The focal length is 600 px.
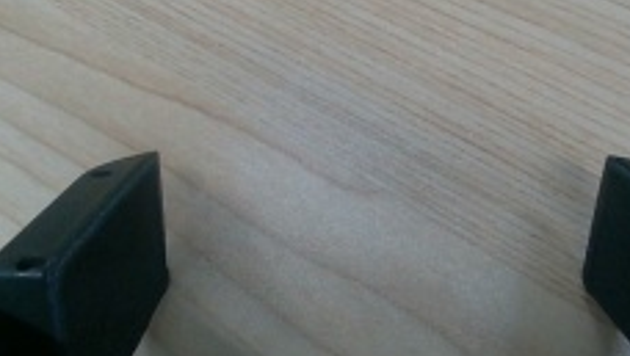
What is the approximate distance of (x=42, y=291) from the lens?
6.1cm

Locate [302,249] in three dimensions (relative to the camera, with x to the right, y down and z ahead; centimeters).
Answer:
(-0.2, 1.3, 10.7)

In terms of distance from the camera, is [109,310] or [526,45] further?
[526,45]

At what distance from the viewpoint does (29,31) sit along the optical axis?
13.1 cm

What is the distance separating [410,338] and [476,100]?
0.166ft

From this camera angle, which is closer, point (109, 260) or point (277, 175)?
point (109, 260)

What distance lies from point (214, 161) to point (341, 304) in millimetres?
37

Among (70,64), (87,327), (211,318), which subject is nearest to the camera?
(87,327)

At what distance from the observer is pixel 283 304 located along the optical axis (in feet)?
0.336

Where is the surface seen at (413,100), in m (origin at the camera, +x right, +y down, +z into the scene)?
(0.020, -0.016, 0.122)

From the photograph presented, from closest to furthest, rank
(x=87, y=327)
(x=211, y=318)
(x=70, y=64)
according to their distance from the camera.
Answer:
(x=87, y=327), (x=211, y=318), (x=70, y=64)

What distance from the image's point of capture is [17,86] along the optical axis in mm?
124

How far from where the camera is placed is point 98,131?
0.119m

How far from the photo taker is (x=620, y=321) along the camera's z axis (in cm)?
8.7

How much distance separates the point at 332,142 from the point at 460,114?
0.086ft

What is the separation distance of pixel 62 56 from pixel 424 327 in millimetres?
92

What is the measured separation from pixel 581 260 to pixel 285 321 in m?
0.053

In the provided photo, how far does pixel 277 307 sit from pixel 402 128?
0.043m

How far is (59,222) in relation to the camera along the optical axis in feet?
0.227

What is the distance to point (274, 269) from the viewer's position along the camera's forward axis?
0.105 m

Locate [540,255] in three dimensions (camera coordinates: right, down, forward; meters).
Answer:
(0.040, 0.014, 0.106)

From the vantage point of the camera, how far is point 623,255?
0.271 ft

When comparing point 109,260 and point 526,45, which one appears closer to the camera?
point 109,260
